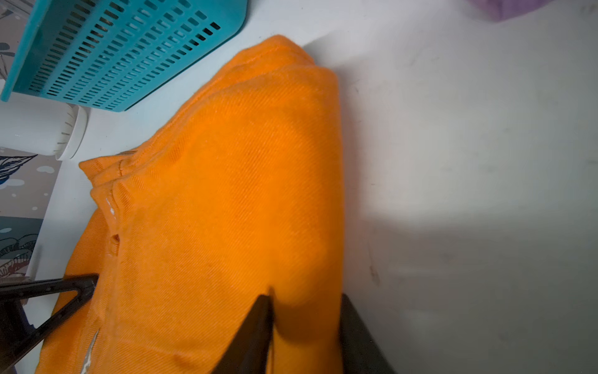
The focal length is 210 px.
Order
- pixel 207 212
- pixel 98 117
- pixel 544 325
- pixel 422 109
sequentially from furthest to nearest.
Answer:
pixel 98 117 > pixel 207 212 > pixel 422 109 > pixel 544 325

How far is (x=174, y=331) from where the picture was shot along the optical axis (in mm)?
124

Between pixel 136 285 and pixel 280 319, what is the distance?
0.130 metres

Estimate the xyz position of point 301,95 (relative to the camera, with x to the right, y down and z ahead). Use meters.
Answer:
(0.001, -0.036, 0.091)

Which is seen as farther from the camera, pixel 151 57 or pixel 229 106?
pixel 151 57

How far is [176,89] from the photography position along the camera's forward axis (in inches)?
9.54

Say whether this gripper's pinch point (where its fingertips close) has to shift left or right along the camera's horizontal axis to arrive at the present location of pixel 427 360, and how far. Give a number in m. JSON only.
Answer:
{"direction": "right", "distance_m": 0.048}

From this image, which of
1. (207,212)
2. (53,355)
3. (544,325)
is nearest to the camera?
(544,325)

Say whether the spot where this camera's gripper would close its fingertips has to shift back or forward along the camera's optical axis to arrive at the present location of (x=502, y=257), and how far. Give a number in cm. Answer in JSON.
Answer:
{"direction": "back", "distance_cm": 2.2}

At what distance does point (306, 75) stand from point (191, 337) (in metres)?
0.144

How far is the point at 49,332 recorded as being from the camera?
0.619 feet

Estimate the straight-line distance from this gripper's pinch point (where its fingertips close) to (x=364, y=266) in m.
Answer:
0.034

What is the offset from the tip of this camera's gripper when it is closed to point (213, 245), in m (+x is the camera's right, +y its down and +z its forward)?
(-0.047, -0.020, 0.019)

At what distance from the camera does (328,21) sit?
0.139 metres

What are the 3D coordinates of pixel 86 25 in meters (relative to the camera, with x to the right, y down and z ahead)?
(-0.171, -0.120, 0.168)

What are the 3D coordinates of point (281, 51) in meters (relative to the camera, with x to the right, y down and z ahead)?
(-0.010, -0.068, 0.115)

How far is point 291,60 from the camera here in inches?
4.40

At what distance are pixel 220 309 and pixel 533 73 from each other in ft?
0.550

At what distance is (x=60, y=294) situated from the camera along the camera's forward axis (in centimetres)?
20.9

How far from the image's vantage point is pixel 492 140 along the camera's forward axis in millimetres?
81

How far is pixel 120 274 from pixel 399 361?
0.646 ft

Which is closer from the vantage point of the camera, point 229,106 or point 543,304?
point 543,304

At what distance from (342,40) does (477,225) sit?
0.116 meters

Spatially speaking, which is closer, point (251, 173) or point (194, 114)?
point (251, 173)

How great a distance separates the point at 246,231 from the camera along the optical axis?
3.99 inches

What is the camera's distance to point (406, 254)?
0.089 metres

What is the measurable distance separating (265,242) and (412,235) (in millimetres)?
63
